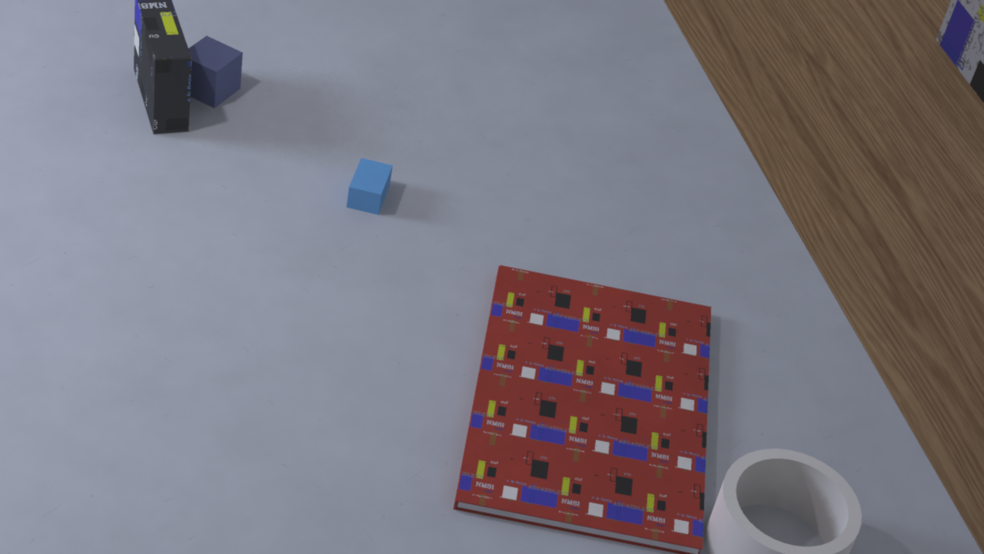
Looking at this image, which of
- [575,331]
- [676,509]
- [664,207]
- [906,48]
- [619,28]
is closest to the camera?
[676,509]

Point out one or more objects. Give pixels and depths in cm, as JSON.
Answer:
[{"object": "block", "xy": [369, 186], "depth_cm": 134.2}]

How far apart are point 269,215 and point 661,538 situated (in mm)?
415

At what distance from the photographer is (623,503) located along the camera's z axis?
114.8cm

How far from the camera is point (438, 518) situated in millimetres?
1126

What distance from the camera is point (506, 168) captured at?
142.1 cm

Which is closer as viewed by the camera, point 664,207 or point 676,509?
point 676,509

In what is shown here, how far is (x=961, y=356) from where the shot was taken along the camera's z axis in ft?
7.787

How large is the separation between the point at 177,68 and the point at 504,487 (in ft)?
1.479

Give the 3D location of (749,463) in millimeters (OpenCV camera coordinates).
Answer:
(173, 126, 1140)

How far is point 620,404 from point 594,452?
5.5 cm

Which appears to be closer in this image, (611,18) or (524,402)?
(524,402)

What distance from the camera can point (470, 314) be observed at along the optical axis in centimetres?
128.0

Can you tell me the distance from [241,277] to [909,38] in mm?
2002

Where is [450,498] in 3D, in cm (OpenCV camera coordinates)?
(-2.8, 14.9, 114.1)

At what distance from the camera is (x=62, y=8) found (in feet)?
4.909

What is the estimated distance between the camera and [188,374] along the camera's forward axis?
3.902 ft

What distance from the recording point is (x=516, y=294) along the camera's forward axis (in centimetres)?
129.1
